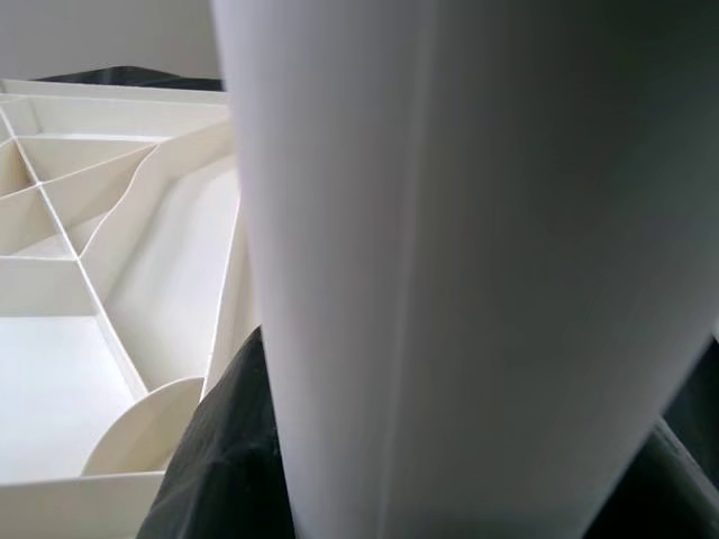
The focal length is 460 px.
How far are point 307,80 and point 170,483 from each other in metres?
0.052

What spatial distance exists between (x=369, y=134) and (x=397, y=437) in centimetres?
3.6

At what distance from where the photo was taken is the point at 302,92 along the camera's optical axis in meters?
0.043

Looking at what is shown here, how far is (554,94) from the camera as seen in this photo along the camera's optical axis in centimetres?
3.8

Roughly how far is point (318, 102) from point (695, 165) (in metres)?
0.035

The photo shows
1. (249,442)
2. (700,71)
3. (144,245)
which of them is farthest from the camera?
(144,245)

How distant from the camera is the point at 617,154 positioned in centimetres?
4.0

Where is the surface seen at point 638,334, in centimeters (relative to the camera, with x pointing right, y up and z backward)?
(3.1, -0.8, -5.0)

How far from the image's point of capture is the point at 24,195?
0.850ft

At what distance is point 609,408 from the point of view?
0.055 metres

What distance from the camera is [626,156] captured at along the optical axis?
40 mm

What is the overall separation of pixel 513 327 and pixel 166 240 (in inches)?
10.40

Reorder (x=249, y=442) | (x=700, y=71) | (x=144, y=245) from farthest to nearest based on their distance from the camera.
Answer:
(x=144, y=245) > (x=249, y=442) > (x=700, y=71)

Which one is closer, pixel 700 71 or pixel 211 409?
pixel 700 71

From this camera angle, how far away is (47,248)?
249 mm

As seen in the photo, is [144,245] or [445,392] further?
[144,245]

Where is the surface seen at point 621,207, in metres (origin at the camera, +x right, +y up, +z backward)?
(0.025, 0.005, -0.042)

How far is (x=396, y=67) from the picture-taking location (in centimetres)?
3.8

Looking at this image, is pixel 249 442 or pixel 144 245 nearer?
pixel 249 442

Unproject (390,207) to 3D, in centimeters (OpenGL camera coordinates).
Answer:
(0.3, 0.6, -4.3)

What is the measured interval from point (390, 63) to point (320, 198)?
15 millimetres

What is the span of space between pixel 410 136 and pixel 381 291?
1.6cm

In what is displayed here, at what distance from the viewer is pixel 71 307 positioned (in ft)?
0.692
